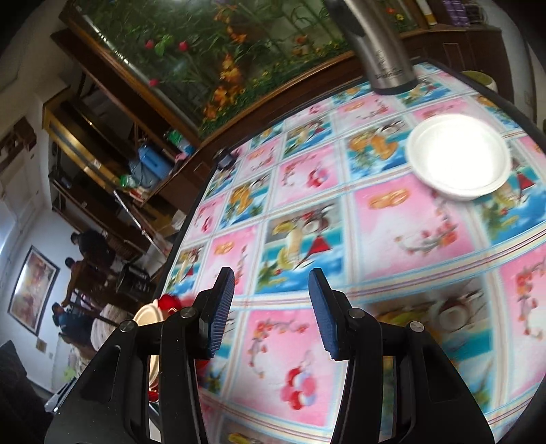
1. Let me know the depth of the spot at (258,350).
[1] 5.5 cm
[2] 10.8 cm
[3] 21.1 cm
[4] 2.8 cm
3
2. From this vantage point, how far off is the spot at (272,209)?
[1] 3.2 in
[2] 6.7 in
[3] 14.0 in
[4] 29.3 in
3
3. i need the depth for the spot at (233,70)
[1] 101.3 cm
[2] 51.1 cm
1
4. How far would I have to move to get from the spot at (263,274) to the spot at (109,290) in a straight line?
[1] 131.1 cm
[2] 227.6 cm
1
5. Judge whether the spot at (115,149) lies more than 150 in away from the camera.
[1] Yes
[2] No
2
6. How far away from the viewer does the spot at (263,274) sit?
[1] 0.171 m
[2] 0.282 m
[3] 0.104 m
2
